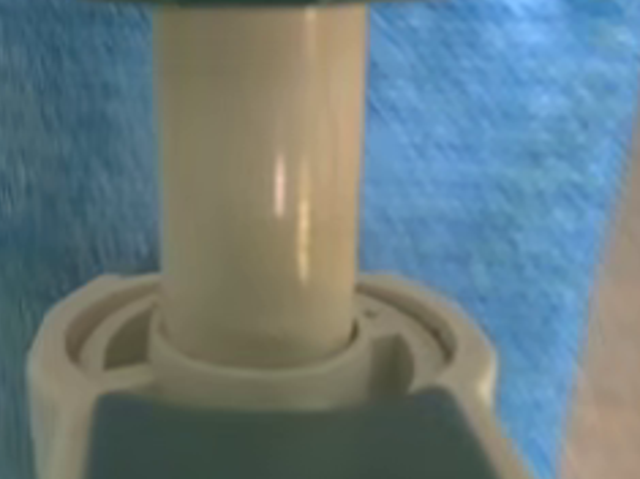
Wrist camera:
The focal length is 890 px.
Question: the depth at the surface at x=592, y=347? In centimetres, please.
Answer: Somewhere near 19.5 cm.

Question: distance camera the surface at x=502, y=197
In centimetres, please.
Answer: The surface at x=502, y=197 sits about 18.4 cm away.

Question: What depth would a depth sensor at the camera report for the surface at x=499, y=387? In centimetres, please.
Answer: Approximately 19.0 cm.

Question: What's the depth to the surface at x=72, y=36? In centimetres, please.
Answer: It's roughly 16.8 cm from the lens.

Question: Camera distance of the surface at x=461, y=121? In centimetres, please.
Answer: Its depth is about 18.0 cm.

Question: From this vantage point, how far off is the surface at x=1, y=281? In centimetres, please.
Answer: Somewhere near 17.3 cm.

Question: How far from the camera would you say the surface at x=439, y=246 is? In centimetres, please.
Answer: 18.4 cm or so.

